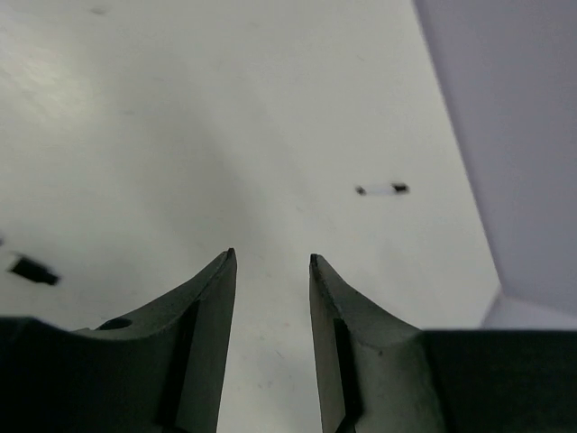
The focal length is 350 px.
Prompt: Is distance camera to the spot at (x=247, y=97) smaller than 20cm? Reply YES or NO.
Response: NO

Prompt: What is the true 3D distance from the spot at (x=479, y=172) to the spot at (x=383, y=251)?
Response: About 277mm.

